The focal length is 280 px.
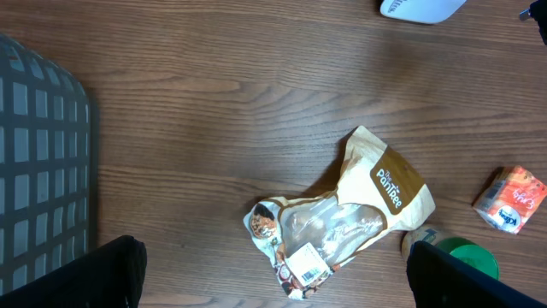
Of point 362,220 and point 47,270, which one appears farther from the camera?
point 362,220

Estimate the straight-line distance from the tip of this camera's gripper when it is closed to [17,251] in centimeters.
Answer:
24.2

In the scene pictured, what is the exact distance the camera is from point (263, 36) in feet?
1.180

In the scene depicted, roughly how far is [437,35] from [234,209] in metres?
0.356

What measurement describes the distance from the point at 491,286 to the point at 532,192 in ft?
1.313

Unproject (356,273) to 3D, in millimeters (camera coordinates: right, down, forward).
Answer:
(111, 160, 374)

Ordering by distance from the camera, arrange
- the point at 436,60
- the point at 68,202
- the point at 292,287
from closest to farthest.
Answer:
the point at 68,202 < the point at 292,287 < the point at 436,60

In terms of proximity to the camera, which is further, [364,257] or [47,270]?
[364,257]

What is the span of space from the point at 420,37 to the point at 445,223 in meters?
0.255

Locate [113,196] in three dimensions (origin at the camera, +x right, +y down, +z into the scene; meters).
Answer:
(-0.209, 0.054, 0.357)

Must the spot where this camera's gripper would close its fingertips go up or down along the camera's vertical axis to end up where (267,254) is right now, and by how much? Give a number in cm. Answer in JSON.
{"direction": "down", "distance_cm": 8.8}

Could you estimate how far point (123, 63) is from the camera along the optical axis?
1.158 ft

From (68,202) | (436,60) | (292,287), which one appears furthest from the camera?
(436,60)

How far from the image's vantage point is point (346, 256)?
13.74 inches

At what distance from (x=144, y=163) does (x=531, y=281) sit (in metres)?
0.552

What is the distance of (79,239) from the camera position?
12.42 inches

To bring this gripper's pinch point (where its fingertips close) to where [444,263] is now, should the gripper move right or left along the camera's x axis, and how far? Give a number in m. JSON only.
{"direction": "right", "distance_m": 0.048}

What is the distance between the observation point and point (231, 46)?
358 millimetres

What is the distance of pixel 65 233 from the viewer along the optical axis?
28.5cm

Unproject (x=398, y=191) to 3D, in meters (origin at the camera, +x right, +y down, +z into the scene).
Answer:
(0.148, 0.043, 0.331)

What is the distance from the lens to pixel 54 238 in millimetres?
266

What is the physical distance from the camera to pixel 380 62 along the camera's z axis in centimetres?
36.7

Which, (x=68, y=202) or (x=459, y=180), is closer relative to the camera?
(x=68, y=202)

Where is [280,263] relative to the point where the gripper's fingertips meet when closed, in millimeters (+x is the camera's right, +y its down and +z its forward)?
(8, 99, 246)

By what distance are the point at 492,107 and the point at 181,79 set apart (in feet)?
1.376

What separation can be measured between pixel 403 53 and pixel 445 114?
10.0 cm

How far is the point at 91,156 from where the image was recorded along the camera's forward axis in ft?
1.111
